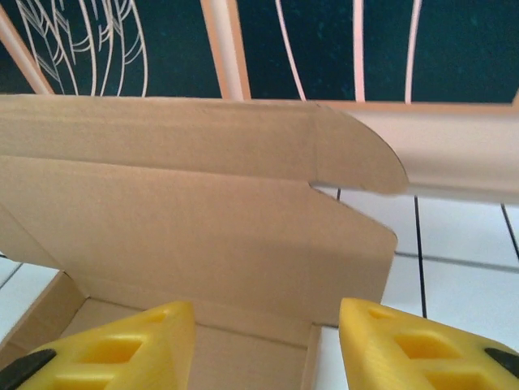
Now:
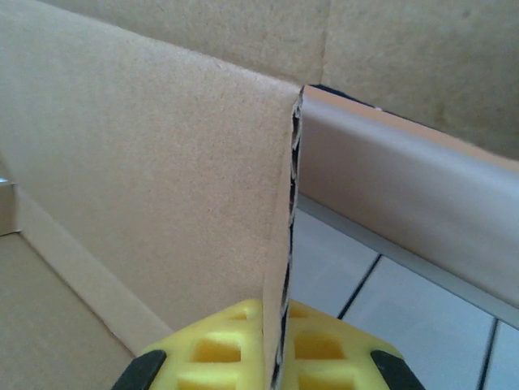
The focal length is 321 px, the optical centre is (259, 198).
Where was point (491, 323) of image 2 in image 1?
[414, 200]
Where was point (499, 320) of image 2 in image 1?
[417, 196]
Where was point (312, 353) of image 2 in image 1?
on the gripper
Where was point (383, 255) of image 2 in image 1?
[341, 189]
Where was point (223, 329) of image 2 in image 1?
on the gripper
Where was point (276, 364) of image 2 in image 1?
on the gripper
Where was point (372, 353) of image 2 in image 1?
on the gripper
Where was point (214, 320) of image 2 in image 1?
on the gripper
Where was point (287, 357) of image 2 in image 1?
on the gripper
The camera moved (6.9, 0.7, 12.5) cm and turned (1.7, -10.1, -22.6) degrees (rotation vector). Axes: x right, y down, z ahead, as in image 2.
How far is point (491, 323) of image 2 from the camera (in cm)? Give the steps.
In image 1: (414, 200)
Lens distortion: small
Corrected for the turn = (414, 200) rotated by (-1.7, 10.1, 22.6) degrees = (474, 288)
Shift in y = 288 - 323 = -35 px
Pixels from centre = 288 - 198 = 90 px
Depth = (focal length · move down - pixels from centre · move ahead) / shift = (321 · 0.7 - 90 · 12.5) / (-35) = (224.7 - 1125) / (-35) = -900.3 / (-35) = 25.7 cm
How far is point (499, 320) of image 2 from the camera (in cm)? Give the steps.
In image 1: (417, 196)
Lens distortion: small
Corrected for the turn = (417, 196) rotated by (-1.7, 10.1, 22.6) degrees = (479, 285)
Shift in y = 285 - 320 = -35 px
Pixels from centre = 285 - 198 = 87 px
Depth = (focal length · move down - pixels from centre · move ahead) / shift = (321 · 0.7 - 87 · 12.5) / (-35) = (224.7 - 1087.5) / (-35) = -862.8 / (-35) = 24.7 cm
